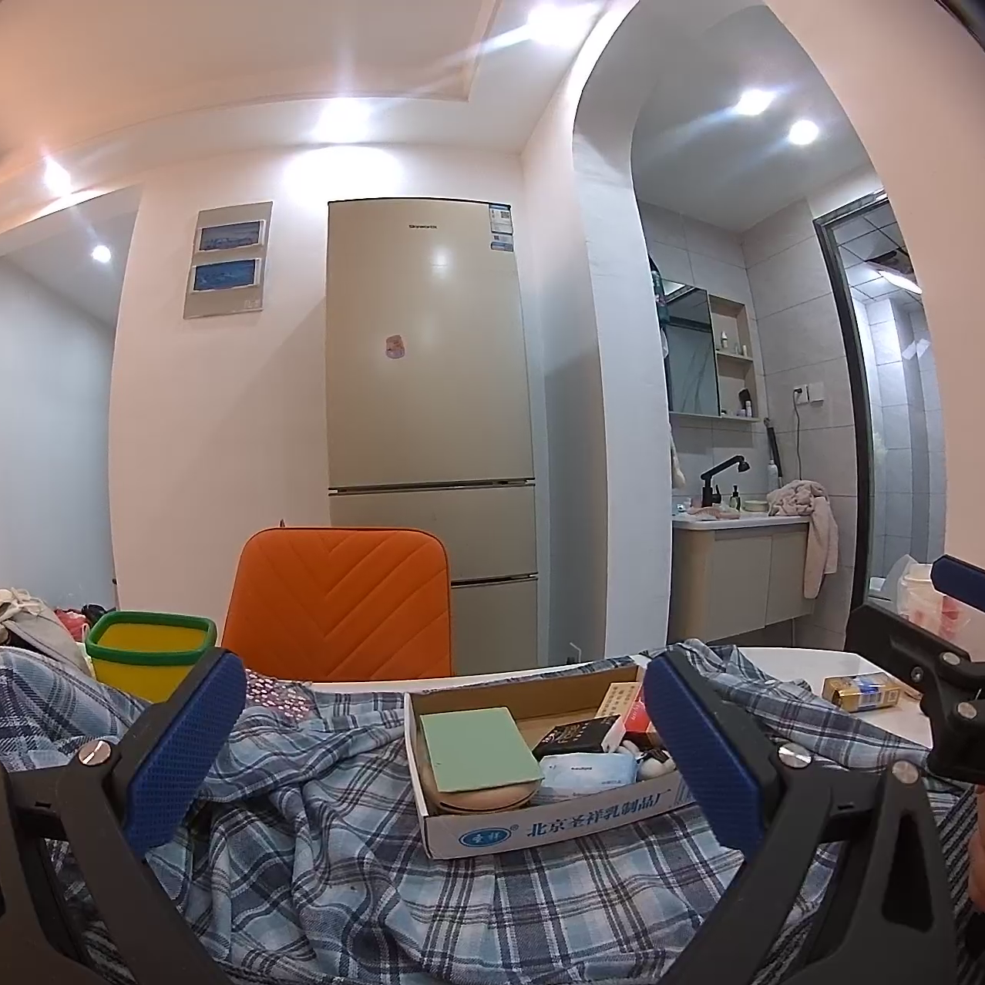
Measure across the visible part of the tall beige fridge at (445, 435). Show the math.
Actual size ≈ 50.9 cm
Endpoints: (328, 440), (530, 432)
Apparent size = √((530 - 328)² + (440 - 432)²) = 202 px
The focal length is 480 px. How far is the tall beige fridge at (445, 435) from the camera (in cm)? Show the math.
Depth = focal length × actual size / apparent size = 480 × 50.9 / 202 = 121.0 cm
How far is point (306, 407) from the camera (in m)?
1.59
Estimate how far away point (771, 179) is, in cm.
133.0
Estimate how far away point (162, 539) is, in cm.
153.8
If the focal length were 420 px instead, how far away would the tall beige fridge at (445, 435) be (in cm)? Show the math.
Depth = focal length × actual size / apparent size = 420 × 50.9 / 202 = 105.8 cm
